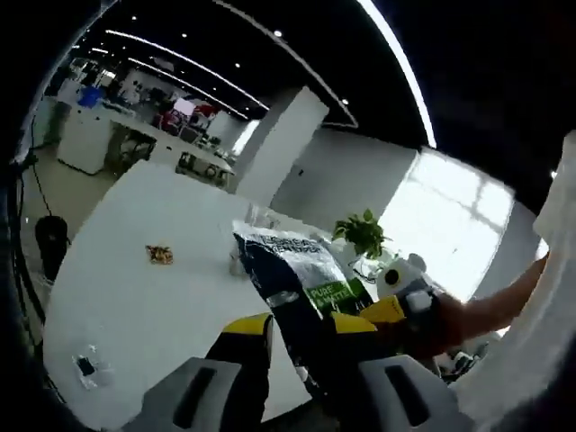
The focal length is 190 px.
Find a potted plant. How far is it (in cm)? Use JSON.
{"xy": [363, 231], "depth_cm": 117.8}
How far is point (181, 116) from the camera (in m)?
3.249
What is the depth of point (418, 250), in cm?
211.5
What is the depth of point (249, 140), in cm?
285.6
